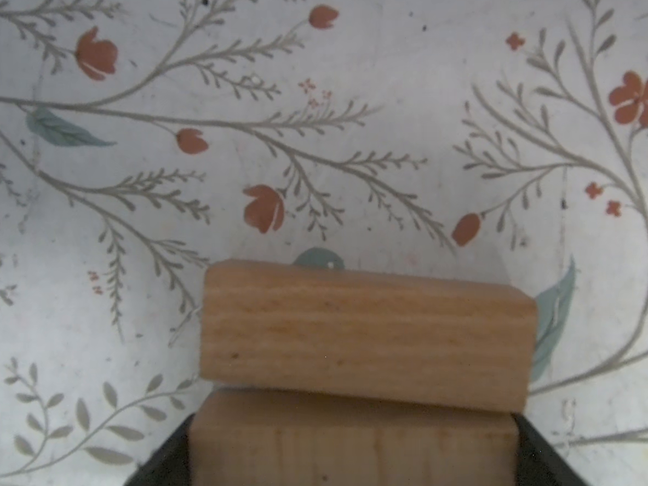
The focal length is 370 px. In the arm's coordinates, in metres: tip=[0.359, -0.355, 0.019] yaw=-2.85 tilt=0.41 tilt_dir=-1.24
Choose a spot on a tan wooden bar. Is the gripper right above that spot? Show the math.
Tan wooden bar: at (353, 463)
Where the gripper would land: (349, 438)
Error right in the image: about 0.001 m
Error up in the image: about 0.001 m
Image right, in the arm's axes = (cos(yaw), sin(yaw)) = (cos(-2.85), sin(-2.85)) = (-0.958, -0.287)
Image up, in the arm's axes = (-sin(yaw), cos(yaw)) = (0.287, -0.958)
Move = error right * image right + error up * image up = 0.001 * (-0.958, -0.287) + 0.001 * (0.287, -0.958) = (-0.001, -0.001) m
Target = tip + move = (0.359, -0.355) + (-0.001, -0.001) = (0.358, -0.356) m
Length of the move = sqrt((-0.001)^2 + (-0.001)^2) = 0.001 m
Lined up (within 0.02 m)? 0.001 < 0.02, so yes
